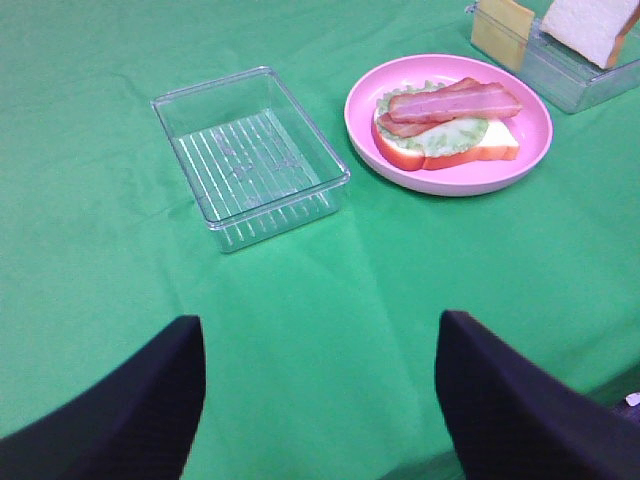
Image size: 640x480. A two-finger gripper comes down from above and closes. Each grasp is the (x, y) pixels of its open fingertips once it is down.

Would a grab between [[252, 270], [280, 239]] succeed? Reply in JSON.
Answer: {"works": false, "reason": "finger_hits_object"}

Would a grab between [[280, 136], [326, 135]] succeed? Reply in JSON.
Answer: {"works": true}

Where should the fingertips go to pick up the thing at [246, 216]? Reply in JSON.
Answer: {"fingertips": [[275, 136], [330, 133]]}

